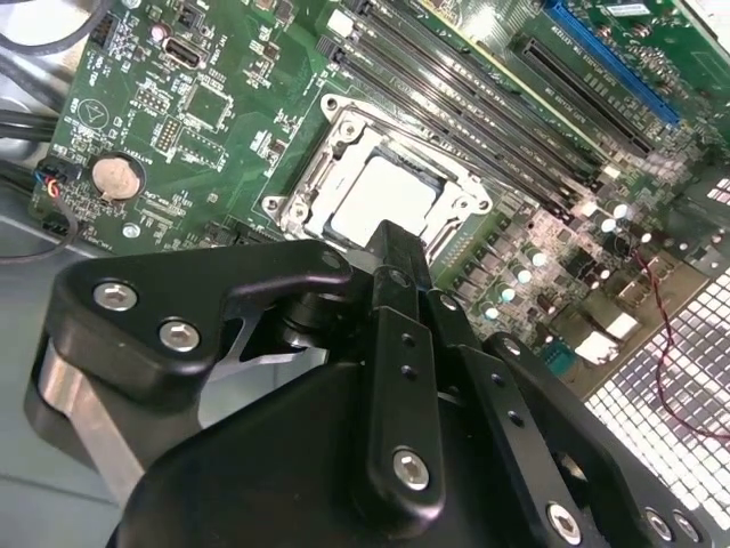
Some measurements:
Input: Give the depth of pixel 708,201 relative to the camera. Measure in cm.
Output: The camera is 23.7 centimeters from pixel 708,201.
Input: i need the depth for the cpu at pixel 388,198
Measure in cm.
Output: Somewhere near 22.4 centimeters.
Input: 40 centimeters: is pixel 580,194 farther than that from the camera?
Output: No
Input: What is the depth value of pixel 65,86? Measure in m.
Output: 0.202 meters, roughly.
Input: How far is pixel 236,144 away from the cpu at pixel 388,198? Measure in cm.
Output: roughly 7.6 centimeters
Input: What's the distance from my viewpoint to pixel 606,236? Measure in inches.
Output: It's 10.3 inches away.
